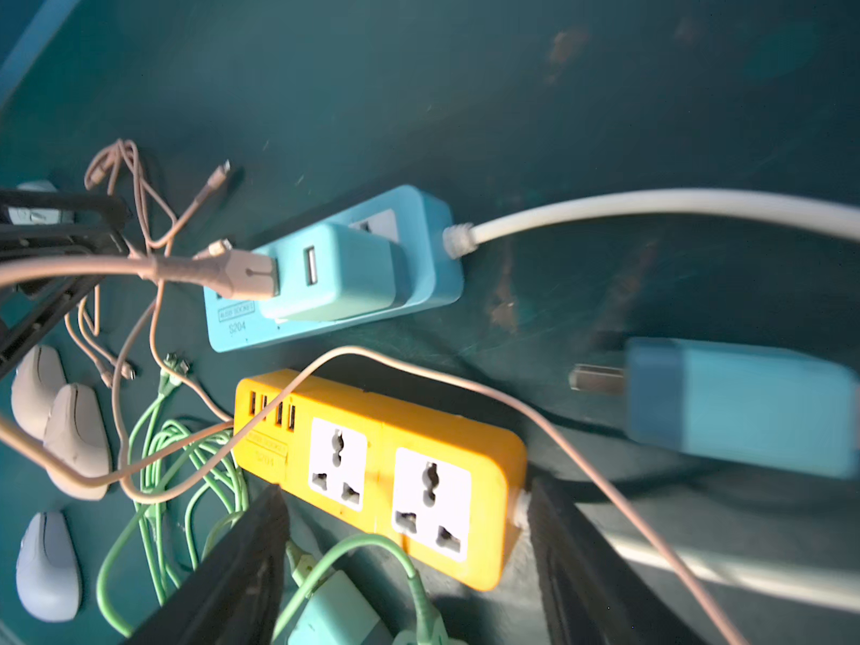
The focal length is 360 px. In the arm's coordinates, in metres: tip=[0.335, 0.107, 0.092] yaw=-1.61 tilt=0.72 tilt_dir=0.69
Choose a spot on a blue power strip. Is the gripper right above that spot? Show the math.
Blue power strip: at (405, 216)
Spot straight below the gripper: (470, 449)
Error right in the picture ~ -0.026 m
Error up in the picture ~ 0.087 m
Picture right, in the arm's axes = (cos(yaw), sin(yaw)) = (cos(-1.61), sin(-1.61)) = (-0.039, -0.999)
Picture up, in the arm's axes = (-sin(yaw), cos(yaw)) = (0.999, -0.039)
Move = error right * picture right + error up * picture up = -0.026 * (-0.039, -0.999) + 0.087 * (0.999, -0.039) = (0.088, 0.023) m
Target = tip + move = (0.335, 0.107) + (0.088, 0.023) = (0.423, 0.130) m
Distance to move = sqrt(0.088**2 + 0.023**2) = 0.091 m
Lined up (within 0.02 m)? 0.091 >= 0.02, so no
